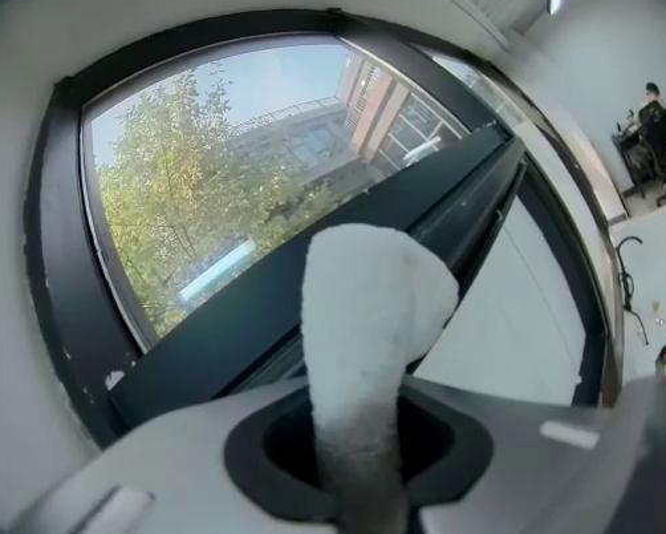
Which of the two, point (446, 101) or point (494, 112), is further from the camera? -> point (446, 101)
Compute the depth of point (522, 282) in camera coordinates. (Unit: millimeters) Digits only. -> 338
How distant is point (494, 112) from point (522, 229) (millimeters)? Digits only. -> 336
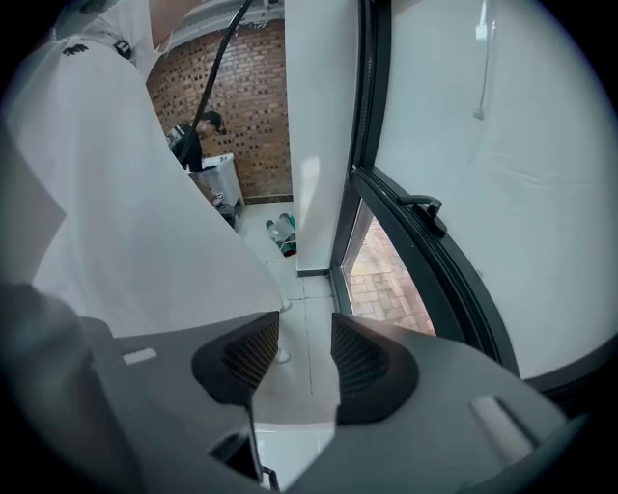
Which of the two, point (397, 315) or point (259, 182), is further from the camera? -> point (259, 182)
Compute the depth of point (382, 355) in camera coordinates. (Unit: millimeters) Digits only. -> 48
How distant is point (259, 182) from point (350, 246) (millimeters)? Digits only. -> 1445
